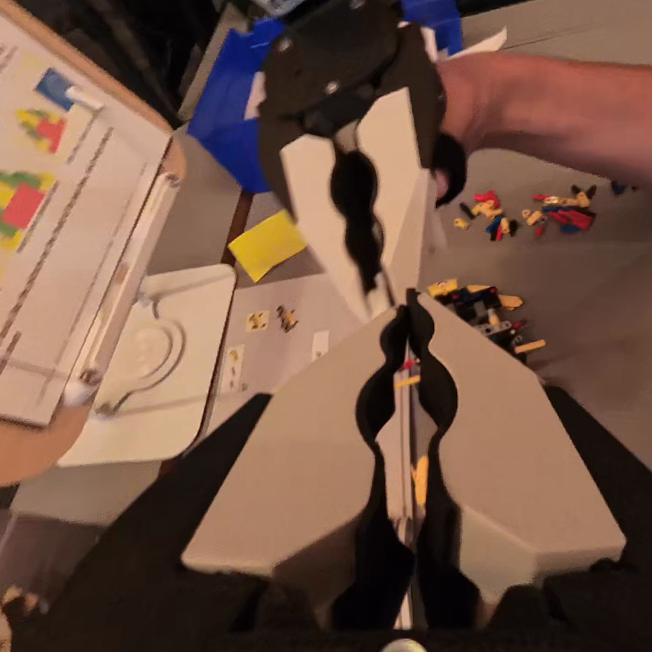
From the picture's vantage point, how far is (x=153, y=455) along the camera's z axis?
465 millimetres

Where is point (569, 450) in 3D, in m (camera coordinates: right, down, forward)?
(0.043, 0.022, 0.074)

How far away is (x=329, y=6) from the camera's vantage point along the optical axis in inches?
9.03

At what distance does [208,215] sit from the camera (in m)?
0.64

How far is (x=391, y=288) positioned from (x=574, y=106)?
205 millimetres

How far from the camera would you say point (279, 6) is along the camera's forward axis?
227 millimetres

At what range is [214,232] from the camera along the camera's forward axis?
0.62 m

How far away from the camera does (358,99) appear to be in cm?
21.8

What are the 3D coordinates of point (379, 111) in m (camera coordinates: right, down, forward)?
(0.026, -0.092, 0.206)

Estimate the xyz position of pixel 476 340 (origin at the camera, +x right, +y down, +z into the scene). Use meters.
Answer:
(0.036, 0.004, 0.106)

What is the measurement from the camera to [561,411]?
0.08m

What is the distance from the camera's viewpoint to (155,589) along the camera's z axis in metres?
0.07

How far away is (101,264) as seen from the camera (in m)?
0.39

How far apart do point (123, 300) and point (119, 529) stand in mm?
330
